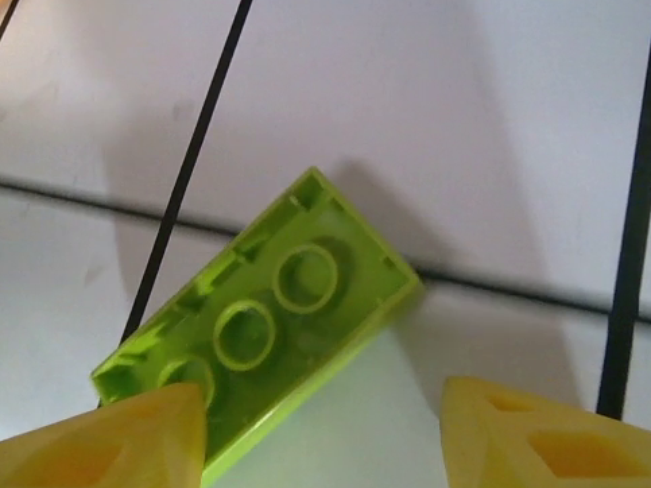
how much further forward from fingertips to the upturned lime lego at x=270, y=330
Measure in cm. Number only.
1.0
